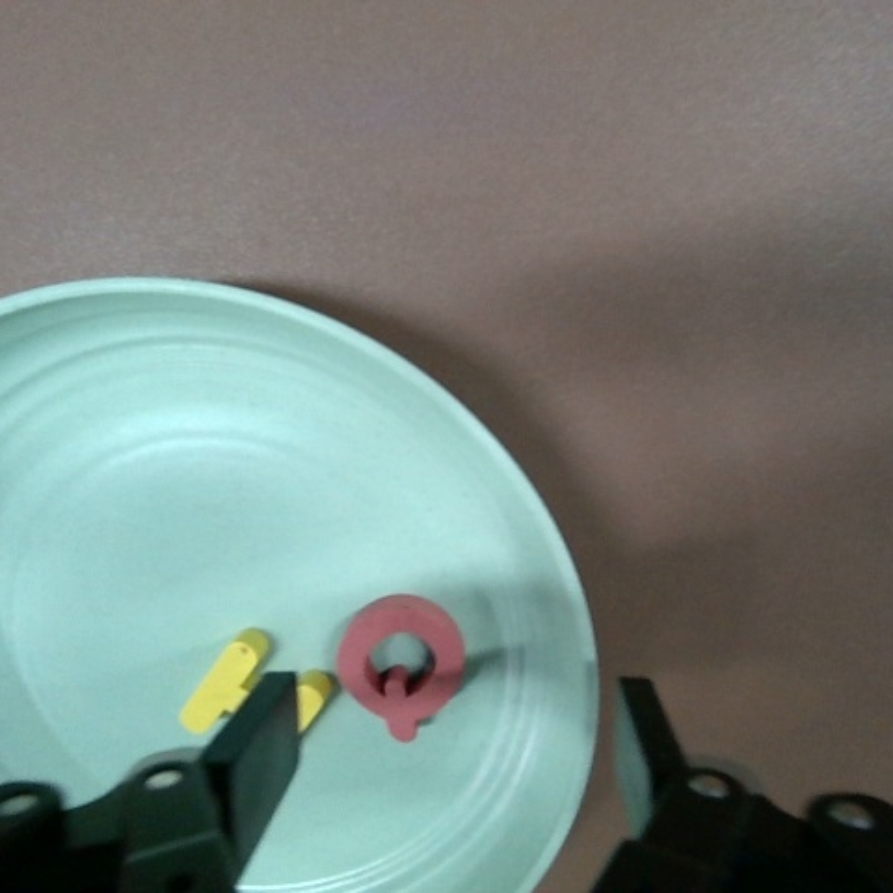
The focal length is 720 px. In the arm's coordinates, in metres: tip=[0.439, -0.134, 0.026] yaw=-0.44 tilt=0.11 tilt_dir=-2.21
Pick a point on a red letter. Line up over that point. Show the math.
Red letter: pixel (400, 661)
Where the gripper would land: (465, 673)
Error right in the image ≈ -0.017 m
Error up in the image ≈ 0.002 m
Image right, in the arm's axes = (cos(yaw), sin(yaw)) = (cos(-0.44), sin(-0.44)) = (0.905, -0.426)
Image up, in the arm's axes = (-sin(yaw), cos(yaw)) = (0.426, 0.905)
Move = error right × image right + error up × image up = -0.017 × (0.905, -0.426) + 0.002 × (0.426, 0.905) = (-0.015, 0.009) m
Target = tip + move = (0.439, -0.134) + (-0.015, 0.009) = (0.424, -0.125) m
Distance to move = √((-0.015)² + 0.009²) = 0.017 m
Lined up before moving (within 0.02 m)? 0.017 < 0.02, so yes
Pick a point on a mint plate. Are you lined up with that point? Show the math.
Mint plate: pixel (162, 466)
Where the gripper would land: (465, 673)
Error right in the image ≈ -0.077 m
Error up in the image ≈ 0.056 m
Image right, in the arm's axes = (cos(yaw), sin(yaw)) = (cos(-0.44), sin(-0.44)) = (0.905, -0.426)
Image up, in the arm's axes = (-sin(yaw), cos(yaw)) = (0.426, 0.905)
Move = error right × image right + error up × image up = -0.077 × (0.905, -0.426) + 0.056 × (0.426, 0.905) = (-0.046, 0.083) m
Target = tip + move = (0.439, -0.134) + (-0.046, 0.083) = (0.393, -0.051) m
Distance to move = √((-0.046)² + 0.083²) = 0.095 m
Lined up (within 0.02 m)? 0.095 ≥ 0.02, so no
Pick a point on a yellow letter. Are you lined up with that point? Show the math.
Yellow letter: pixel (233, 679)
Where the gripper would land: (465, 673)
Error right in the image ≈ -0.062 m
Error up in the image ≈ 0.000 m
Image right, in the arm's axes = (cos(yaw), sin(yaw)) = (cos(-0.44), sin(-0.44)) = (0.905, -0.426)
Image up, in the arm's axes = (-sin(yaw), cos(yaw)) = (0.426, 0.905)
Move = error right × image right + error up × image up = -0.062 × (0.905, -0.426) + 0.000 × (0.426, 0.905) = (-0.056, 0.026) m
Target = tip + move = (0.439, -0.134) + (-0.056, 0.026) = (0.383, -0.108) m
Distance to move = √((-0.056)² + 0.026²) = 0.062 m
Lined up (within 0.02 m)? 0.062 ≥ 0.02, so no
